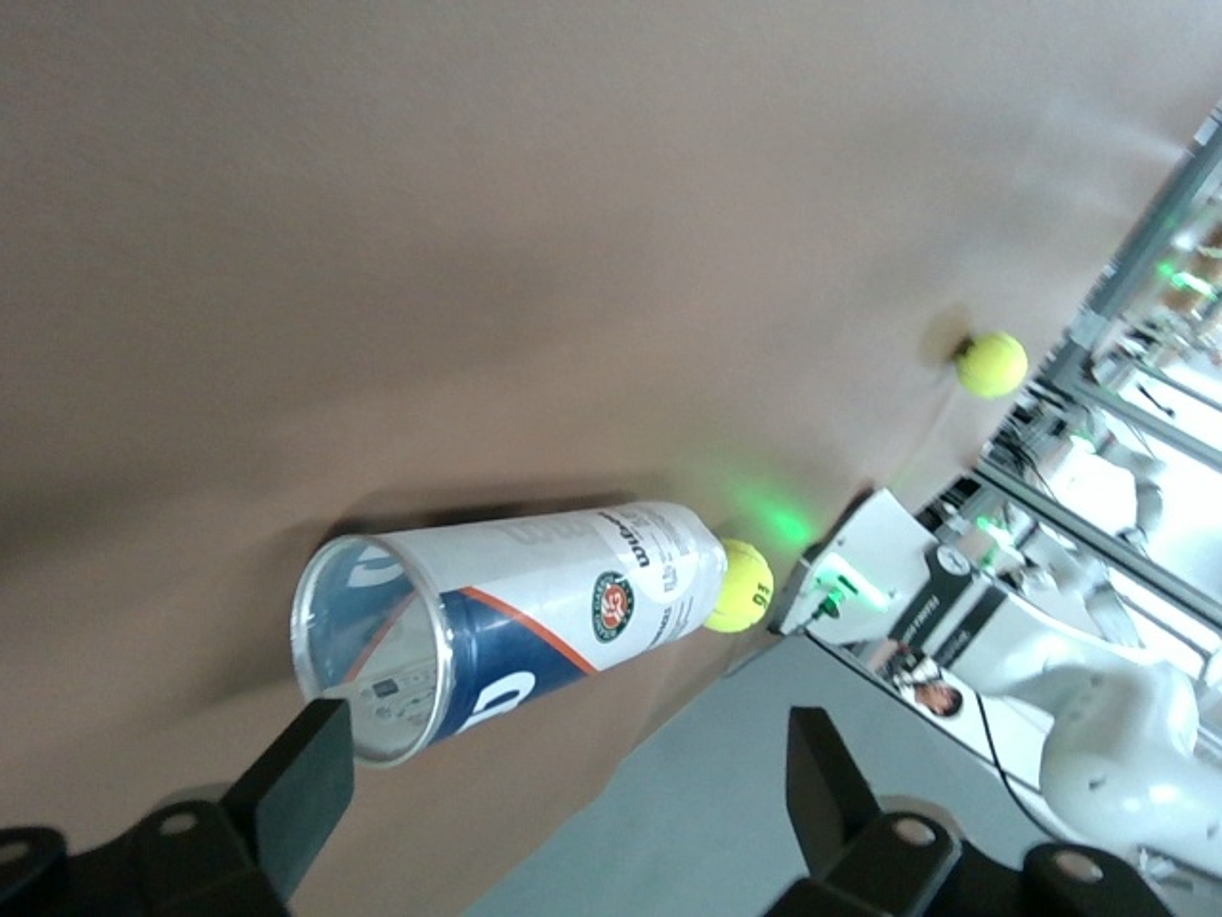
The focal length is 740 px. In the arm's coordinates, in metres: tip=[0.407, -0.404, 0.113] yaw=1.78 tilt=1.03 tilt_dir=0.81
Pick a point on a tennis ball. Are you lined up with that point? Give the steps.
Tennis ball: pixel (745, 597)
Where the gripper would land, going straight down: (296, 448)
Gap right in the picture ≈ 0.207 m
Gap up in the picture ≈ -0.285 m
Picture right, in the arm's axes = (cos(yaw), sin(yaw)) = (cos(1.78), sin(1.78)) = (-0.208, 0.978)
Picture up, in the arm's axes = (-sin(yaw), cos(yaw)) = (-0.978, -0.208)
Move = gap right × picture right + gap up × picture up = 0.207 × (-0.208, 0.978) + (-0.285) × (-0.978, -0.208) = (0.236, 0.262) m
Target = tip + move = (0.407, -0.404) + (0.236, 0.262) = (0.643, -0.142) m
Distance to move = √(0.236² + 0.262²) = 0.353 m
Lined up (within 0.02 m)? 0.353 ≥ 0.02, so no
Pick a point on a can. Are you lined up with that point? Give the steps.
Can: pixel (440, 629)
Where the gripper would land, going straight down: (296, 448)
Gap right in the picture ≈ 0.003 m
Gap up in the picture ≈ -0.044 m
Picture right, in the arm's axes = (cos(yaw), sin(yaw)) = (cos(1.78), sin(1.78)) = (-0.208, 0.978)
Picture up, in the arm's axes = (-sin(yaw), cos(yaw)) = (-0.978, -0.208)
Move = gap right × picture right + gap up × picture up = 0.003 × (-0.208, 0.978) + (-0.044) × (-0.978, -0.208) = (0.042, 0.012) m
Target = tip + move = (0.407, -0.404) + (0.042, 0.012) = (0.449, -0.392) m
Distance to move = √(0.042² + 0.012²) = 0.044 m
Lined up (within 0.02 m)? 0.044 ≥ 0.02, so no
